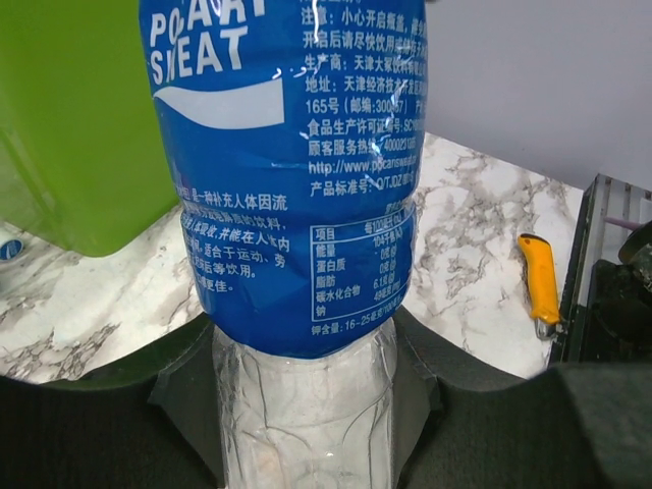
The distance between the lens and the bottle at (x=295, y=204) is 8 cm.
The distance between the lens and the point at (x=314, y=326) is 9 cm.
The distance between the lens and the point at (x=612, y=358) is 40 cm.
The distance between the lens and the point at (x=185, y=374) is 8 cm.
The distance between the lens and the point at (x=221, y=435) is 10 cm.
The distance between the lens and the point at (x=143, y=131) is 41 cm.
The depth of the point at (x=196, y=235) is 9 cm.
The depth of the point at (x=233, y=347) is 11 cm.
